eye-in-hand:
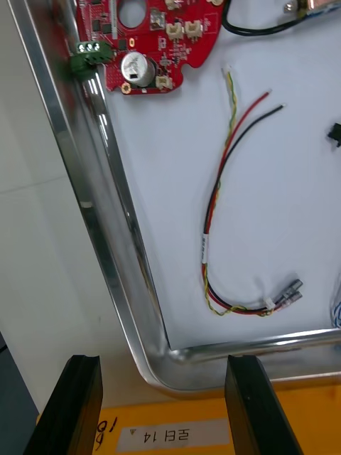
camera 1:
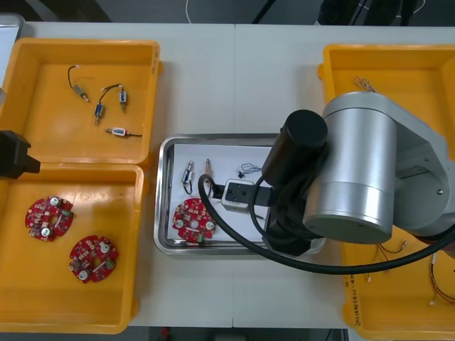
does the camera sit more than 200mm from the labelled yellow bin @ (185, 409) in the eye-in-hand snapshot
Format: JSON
{"result": true}
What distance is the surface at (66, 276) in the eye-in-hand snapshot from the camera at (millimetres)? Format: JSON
{"result_mm": 234}
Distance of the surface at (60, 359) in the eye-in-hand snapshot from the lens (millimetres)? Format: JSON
{"result_mm": 263}
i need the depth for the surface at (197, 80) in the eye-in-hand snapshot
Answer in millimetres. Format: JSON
{"result_mm": 175}
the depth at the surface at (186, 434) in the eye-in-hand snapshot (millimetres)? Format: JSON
{"result_mm": 223}
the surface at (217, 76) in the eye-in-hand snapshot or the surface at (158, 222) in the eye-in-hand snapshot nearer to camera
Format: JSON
{"result": "surface at (217, 76) in the eye-in-hand snapshot"}
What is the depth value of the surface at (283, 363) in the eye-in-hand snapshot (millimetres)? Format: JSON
{"result_mm": 211}
